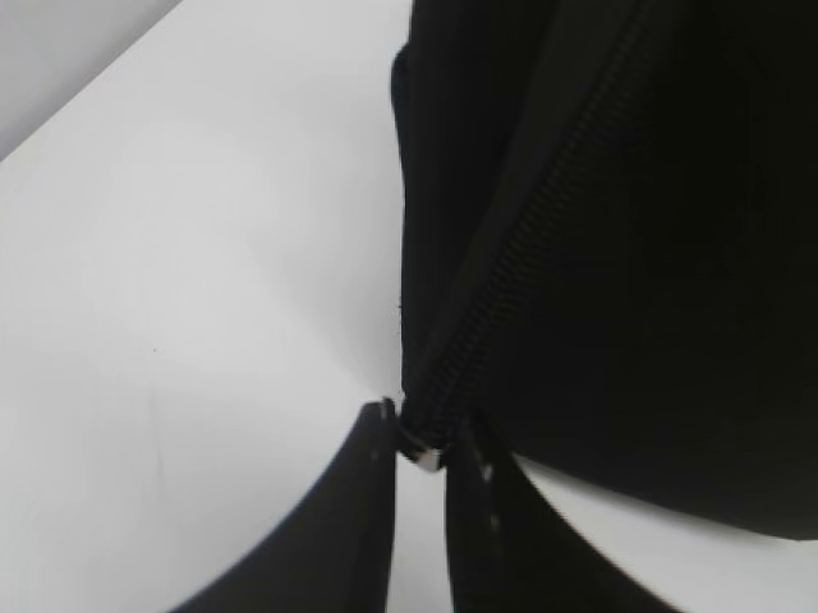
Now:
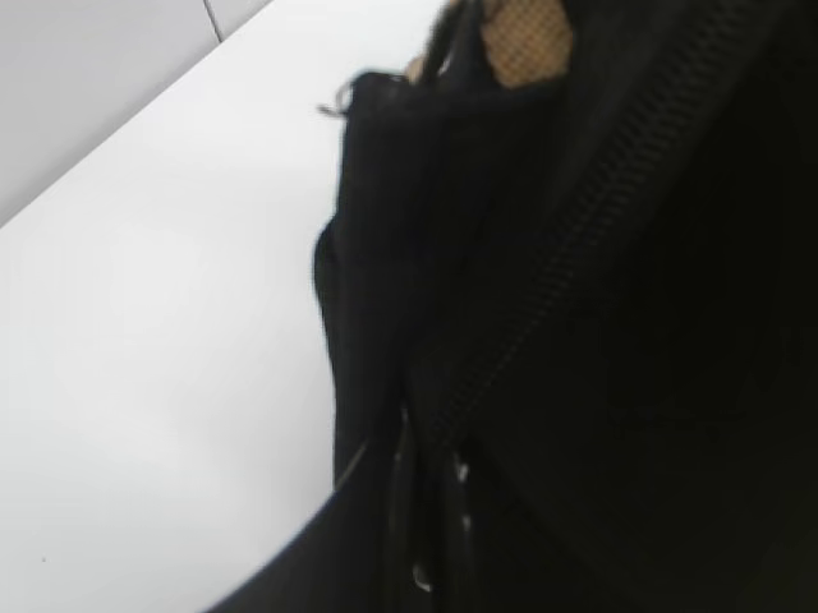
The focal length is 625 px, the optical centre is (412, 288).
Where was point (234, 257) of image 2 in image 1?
[319, 102]
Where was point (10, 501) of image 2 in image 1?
[132, 300]
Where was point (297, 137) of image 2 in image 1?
out of view
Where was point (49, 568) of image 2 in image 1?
[168, 353]
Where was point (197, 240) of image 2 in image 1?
[285, 86]
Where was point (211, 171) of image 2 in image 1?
[296, 21]
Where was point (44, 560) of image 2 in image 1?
[163, 346]
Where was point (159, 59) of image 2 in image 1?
out of view
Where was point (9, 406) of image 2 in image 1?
[126, 225]
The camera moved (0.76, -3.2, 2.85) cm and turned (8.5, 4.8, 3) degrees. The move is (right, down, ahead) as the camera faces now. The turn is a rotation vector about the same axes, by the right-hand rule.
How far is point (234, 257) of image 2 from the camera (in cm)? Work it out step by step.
Same point in image 1: (319, 102)
Lens distortion: small
With the camera's turn undone = (319, 102) rotated by (-8.5, -4.8, -3) degrees = (261, 203)
Shift in y = 203 − 257 = -54 px
Pixels from centre = 203 − 288 = -85 px
Depth = (focal length × move down − pixels from centre × move ahead) / shift = (625 × (-3.2) − (-85) × 2.85) / (-54) = (-2000 − (-242.25)) / (-54) = -1757.75 / (-54) = 32.6 cm
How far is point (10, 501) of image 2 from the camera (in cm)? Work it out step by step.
Same point in image 1: (132, 300)
Lens distortion: small
With the camera's turn undone = (132, 300) rotated by (-8.5, -4.8, -3) degrees = (65, 413)
Shift in y = 413 − 501 = -88 px
Pixels from centre = 413 − 288 = 125 px
Depth = (focal length × move down − pixels from centre × move ahead) / shift = (625 × (-3.2) − 125 × 2.85) / (-88) = (-2000 − 356.25) / (-88) = -2356.25 / (-88) = 26.8 cm
